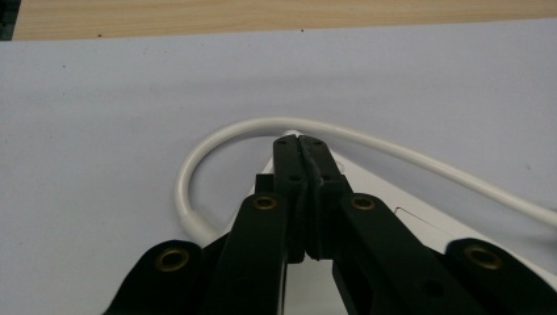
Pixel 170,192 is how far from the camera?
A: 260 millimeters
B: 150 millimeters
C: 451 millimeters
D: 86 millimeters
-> B
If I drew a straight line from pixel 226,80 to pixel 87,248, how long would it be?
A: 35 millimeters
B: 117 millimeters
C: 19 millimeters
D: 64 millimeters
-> B
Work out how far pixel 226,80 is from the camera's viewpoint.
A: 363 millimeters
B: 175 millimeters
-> B
